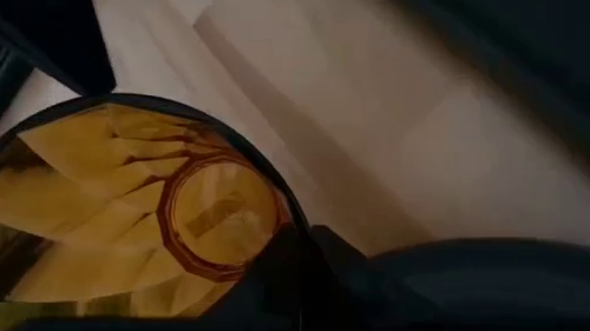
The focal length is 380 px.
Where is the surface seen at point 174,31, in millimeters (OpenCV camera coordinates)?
(-82, -91, 257)

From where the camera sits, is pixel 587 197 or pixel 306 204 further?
pixel 306 204

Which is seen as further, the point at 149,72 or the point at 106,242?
the point at 149,72

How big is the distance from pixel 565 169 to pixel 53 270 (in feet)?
0.638

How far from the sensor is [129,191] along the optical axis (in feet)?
0.442

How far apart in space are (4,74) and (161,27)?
17.7 centimetres

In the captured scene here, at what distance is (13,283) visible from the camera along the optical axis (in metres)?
0.119

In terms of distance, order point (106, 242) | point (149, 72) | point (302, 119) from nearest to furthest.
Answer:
point (106, 242) < point (302, 119) < point (149, 72)

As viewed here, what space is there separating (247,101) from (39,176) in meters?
0.123

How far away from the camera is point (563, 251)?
142mm

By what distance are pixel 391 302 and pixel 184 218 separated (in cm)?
8.9

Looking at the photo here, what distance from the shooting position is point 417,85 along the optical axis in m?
0.185

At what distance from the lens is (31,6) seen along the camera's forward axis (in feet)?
0.393

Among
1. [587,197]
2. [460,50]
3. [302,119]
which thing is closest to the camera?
[587,197]

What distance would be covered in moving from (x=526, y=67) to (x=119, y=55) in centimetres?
25.7

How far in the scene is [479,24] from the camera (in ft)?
0.562

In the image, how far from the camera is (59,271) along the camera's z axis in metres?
0.123

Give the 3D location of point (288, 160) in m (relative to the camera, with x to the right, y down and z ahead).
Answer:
(-0.004, -0.002, 0.209)

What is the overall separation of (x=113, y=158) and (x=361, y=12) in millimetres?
142

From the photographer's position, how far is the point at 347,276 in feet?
0.240

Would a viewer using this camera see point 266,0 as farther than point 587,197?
Yes

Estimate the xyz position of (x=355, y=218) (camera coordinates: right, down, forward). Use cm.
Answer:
(3.0, 2.6, 19.0)

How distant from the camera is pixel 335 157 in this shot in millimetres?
198
